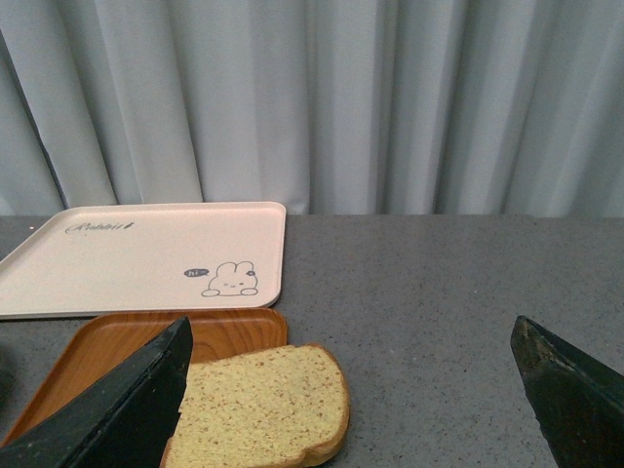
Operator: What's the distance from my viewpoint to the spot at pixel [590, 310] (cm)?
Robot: Maybe 44.1 centimetres.
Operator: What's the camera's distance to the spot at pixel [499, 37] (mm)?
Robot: I'd say 527 millimetres.
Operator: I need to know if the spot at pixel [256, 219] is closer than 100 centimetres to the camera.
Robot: yes
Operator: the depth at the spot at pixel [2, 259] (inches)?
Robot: It's roughly 21.4 inches from the lens.
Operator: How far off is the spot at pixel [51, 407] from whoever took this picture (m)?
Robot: About 0.337 metres.
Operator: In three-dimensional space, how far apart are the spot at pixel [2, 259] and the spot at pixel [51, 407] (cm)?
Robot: About 31.7 centimetres, straight-line.
